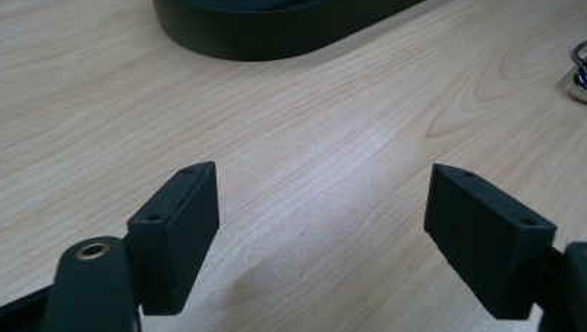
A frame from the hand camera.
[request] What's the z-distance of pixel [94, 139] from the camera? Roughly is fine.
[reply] It's 16cm away.
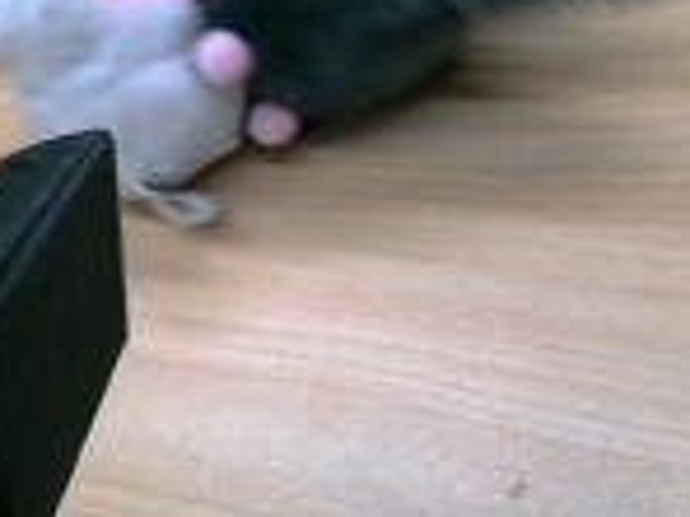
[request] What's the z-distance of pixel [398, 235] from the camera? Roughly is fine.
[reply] It's 20cm away.
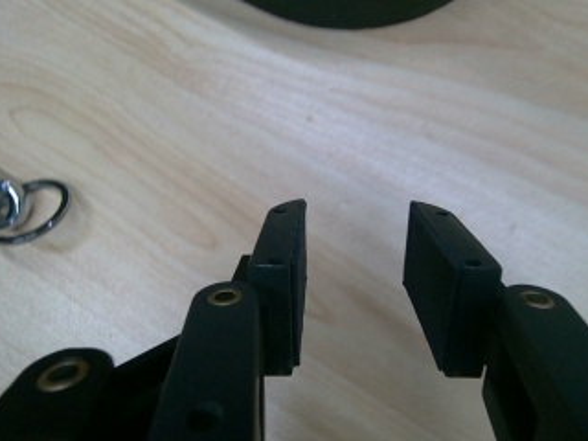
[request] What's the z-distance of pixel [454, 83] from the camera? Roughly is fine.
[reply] It's 16cm away.
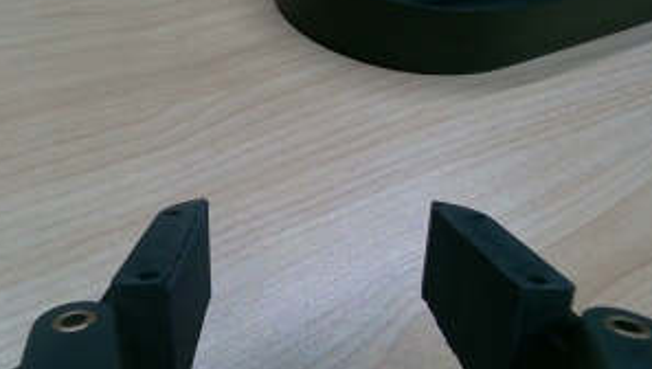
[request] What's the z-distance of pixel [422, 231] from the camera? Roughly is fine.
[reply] It's 16cm away.
